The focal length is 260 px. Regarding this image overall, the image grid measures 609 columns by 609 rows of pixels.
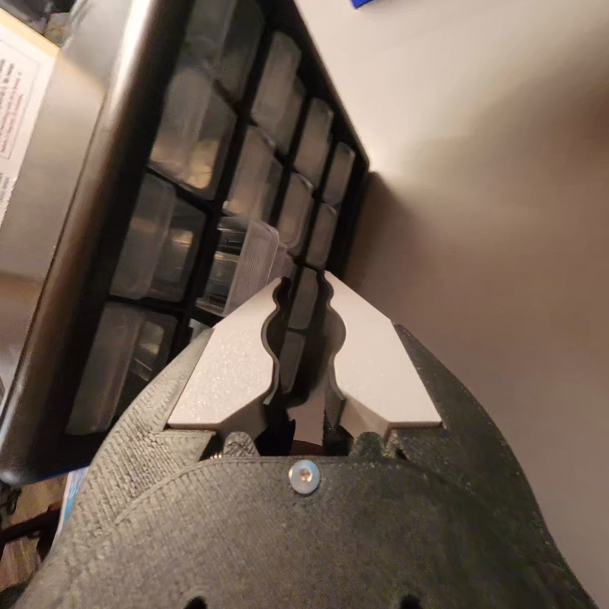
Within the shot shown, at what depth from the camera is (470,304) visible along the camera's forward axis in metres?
0.209

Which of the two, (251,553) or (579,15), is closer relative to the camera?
(251,553)

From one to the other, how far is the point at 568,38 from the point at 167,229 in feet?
1.119

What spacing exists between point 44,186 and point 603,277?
0.336m

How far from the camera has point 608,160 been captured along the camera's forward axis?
0.594ft

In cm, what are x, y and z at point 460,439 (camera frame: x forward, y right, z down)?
(6.0, 3.7, 3.2)

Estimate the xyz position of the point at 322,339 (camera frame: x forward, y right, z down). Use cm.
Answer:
(27.0, 1.9, 3.7)

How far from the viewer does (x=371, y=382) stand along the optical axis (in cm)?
7.4

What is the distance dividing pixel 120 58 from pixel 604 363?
305 mm

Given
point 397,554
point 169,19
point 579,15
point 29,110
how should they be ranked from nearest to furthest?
point 397,554, point 169,19, point 579,15, point 29,110

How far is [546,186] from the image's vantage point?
19.7cm

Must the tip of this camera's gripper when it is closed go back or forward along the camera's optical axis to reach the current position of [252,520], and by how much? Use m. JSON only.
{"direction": "back", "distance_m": 0.108}

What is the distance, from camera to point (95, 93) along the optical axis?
0.109 metres

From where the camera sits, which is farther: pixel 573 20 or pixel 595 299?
pixel 573 20

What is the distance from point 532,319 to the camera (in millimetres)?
187

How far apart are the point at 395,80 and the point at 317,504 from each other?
1.256 ft

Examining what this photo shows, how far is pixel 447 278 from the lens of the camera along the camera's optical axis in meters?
0.221

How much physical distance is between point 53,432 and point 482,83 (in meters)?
0.386

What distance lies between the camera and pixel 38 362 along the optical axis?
93 mm

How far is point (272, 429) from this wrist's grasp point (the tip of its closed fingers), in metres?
0.177

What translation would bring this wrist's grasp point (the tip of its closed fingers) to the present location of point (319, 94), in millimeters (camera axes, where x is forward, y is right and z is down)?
(38, 11, -140)

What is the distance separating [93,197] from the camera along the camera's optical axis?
0.096m

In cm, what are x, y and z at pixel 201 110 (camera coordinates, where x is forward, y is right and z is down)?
(12.0, -4.8, -9.1)

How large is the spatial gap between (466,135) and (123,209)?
0.925ft

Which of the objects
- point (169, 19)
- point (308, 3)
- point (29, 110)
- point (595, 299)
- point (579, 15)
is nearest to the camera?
point (169, 19)

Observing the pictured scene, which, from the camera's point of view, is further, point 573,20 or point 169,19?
point 573,20

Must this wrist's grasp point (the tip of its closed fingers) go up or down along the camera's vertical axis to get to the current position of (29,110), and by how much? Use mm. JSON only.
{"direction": "up", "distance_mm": 229}
